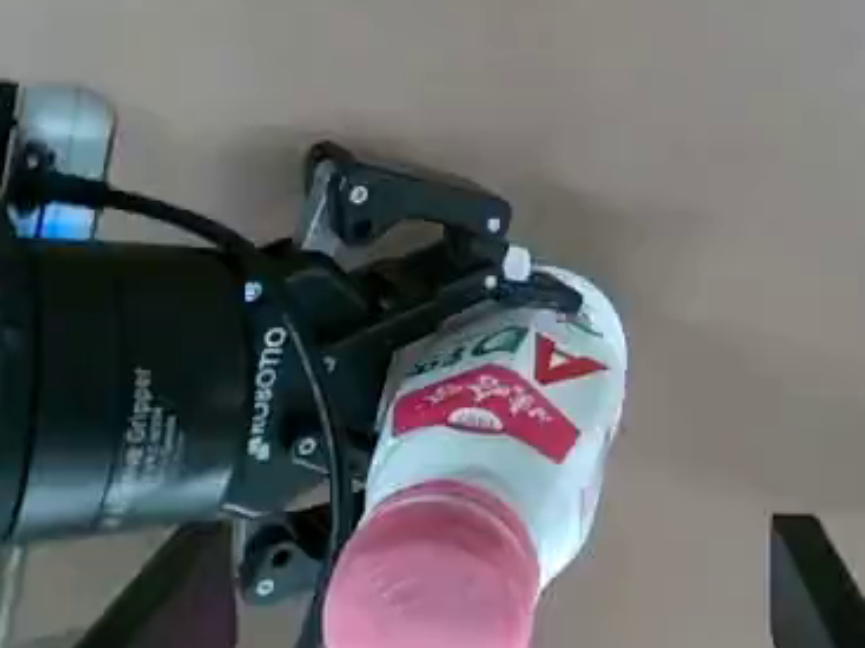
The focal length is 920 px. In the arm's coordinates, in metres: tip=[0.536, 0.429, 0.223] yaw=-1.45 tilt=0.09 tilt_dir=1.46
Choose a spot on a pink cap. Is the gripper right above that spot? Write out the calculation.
Pink cap: pixel (432, 590)
Where the gripper would land: (565, 352)
Gap right in the image ≈ -0.018 m
Gap up in the image ≈ -0.024 m
Image right, in the arm's axes = (cos(yaw), sin(yaw)) = (cos(-1.45), sin(-1.45)) = (0.121, -0.993)
Image up, in the arm's axes = (-sin(yaw), cos(yaw)) = (0.993, 0.121)
Move = gap right · image right + gap up · image up = -0.018 · (0.121, -0.993) + (-0.024) · (0.993, 0.121) = (-0.026, 0.015) m
New position = tip + move = (0.536, 0.429) + (-0.026, 0.015) = (0.510, 0.444) m
Distance to move = √((-0.026)² + 0.015²) = 0.030 m
Lined up (within 0.02 m)? 0.030 ≥ 0.02, so no
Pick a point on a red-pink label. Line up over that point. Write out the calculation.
Red-pink label: pixel (491, 401)
Where the gripper would land: (565, 352)
Gap right in the image ≈ -0.016 m
Gap up in the image ≈ -0.004 m
Image right, in the arm's axes = (cos(yaw), sin(yaw)) = (cos(-1.45), sin(-1.45)) = (0.121, -0.993)
Image up, in the arm's axes = (-sin(yaw), cos(yaw)) = (0.993, 0.121)
Move = gap right · image right + gap up · image up = -0.016 · (0.121, -0.993) + (-0.004) · (0.993, 0.121) = (-0.006, 0.015) m
New position = tip + move = (0.536, 0.429) + (-0.006, 0.015) = (0.530, 0.444) m
Distance to move = √((-0.006)² + 0.015²) = 0.016 m
Lined up to begin with (within 0.02 m)? 0.016 < 0.02, so yes
